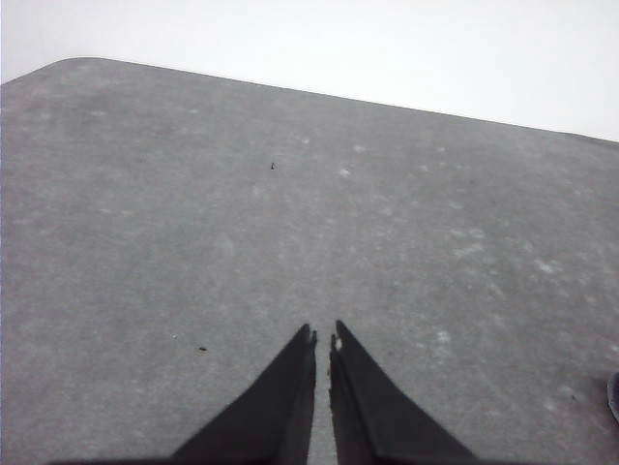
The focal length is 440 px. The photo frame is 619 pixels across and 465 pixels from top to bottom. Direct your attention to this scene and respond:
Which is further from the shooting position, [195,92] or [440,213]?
[195,92]

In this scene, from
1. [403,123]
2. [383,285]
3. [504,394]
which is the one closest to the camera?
[504,394]

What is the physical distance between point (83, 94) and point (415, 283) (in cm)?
48.2

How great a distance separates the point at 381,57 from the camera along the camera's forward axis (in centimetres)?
67.2

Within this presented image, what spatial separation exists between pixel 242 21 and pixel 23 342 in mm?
555

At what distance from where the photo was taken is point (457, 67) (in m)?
0.675

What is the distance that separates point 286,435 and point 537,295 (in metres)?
0.323

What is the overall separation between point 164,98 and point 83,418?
47.2cm

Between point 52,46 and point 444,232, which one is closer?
point 444,232

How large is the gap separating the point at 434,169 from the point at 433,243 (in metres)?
0.167

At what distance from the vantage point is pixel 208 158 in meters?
0.457

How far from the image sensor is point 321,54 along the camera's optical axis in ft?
2.211

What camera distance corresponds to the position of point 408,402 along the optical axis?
0.085 meters

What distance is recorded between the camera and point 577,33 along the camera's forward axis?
2.096ft

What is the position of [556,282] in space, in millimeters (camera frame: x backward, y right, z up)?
(-366, 194, -42)

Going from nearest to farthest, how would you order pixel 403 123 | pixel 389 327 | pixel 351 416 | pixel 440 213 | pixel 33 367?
pixel 351 416, pixel 33 367, pixel 389 327, pixel 440 213, pixel 403 123

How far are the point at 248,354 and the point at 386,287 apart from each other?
0.119m

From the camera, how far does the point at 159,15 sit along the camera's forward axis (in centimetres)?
65.1

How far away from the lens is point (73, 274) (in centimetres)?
28.8

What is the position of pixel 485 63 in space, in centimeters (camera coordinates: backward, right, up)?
(-66.9, 24.7, 25.5)

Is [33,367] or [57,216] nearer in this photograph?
[33,367]

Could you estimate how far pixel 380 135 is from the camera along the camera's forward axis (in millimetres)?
598

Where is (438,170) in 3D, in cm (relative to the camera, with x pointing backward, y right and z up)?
(-52.5, 13.9, 7.4)
